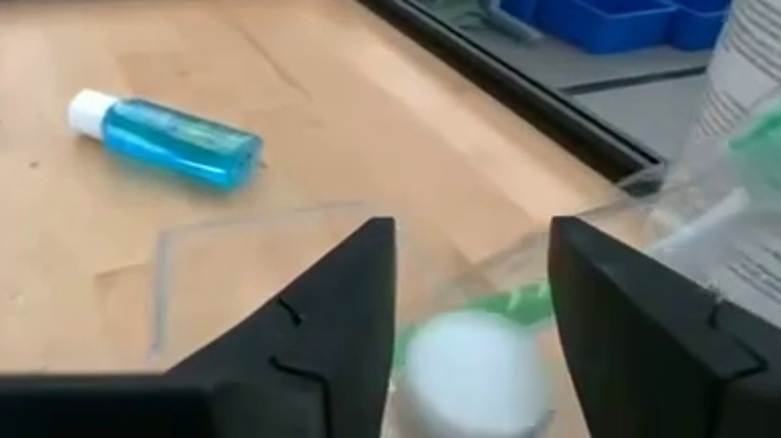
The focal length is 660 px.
The white cap at (89,105), left of the hand or right of it?
Going by the photo, left.

Along the gripper's pointing direction, how far is the fingertip plane from the white cap at (89,105)?
Approx. 199mm.

